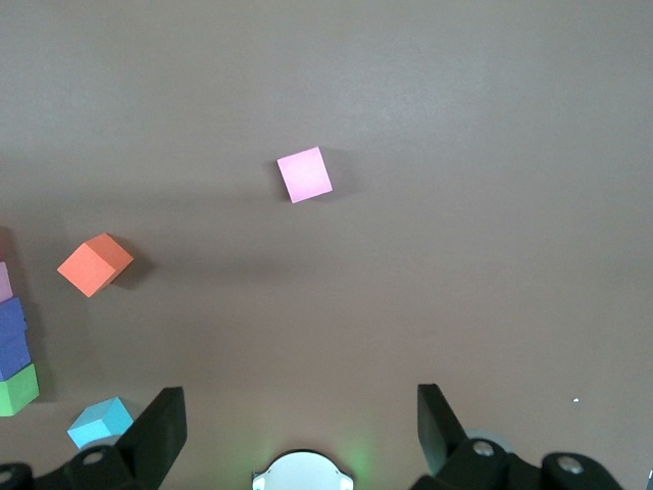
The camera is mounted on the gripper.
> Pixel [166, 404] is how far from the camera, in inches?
Its depth is about 5.2in.
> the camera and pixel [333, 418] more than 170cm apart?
no
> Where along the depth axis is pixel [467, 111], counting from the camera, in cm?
Depth: 57.9cm.
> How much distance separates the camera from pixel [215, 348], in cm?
67.5cm from the camera.
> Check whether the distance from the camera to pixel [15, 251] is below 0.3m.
no
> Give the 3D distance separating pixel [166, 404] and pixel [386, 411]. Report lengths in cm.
Somewhere around 64.9cm.
